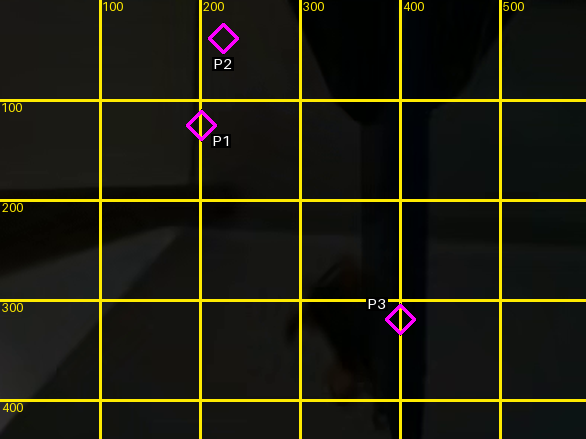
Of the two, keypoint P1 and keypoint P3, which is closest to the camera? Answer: keypoint P3
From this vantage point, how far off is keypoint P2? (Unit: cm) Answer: 64.1
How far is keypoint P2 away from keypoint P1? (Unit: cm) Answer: 9.9
